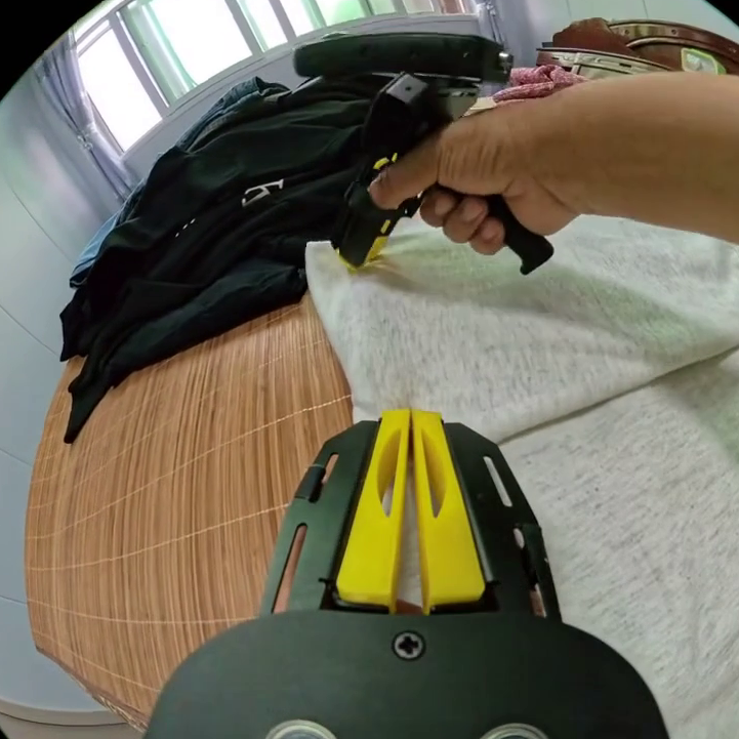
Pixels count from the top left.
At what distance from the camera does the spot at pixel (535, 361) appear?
17.9 cm
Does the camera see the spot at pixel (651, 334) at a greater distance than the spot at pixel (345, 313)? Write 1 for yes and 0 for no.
0
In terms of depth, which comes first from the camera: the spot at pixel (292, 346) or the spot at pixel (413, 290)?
The spot at pixel (413, 290)
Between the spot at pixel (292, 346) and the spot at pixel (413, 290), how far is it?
14.6 cm
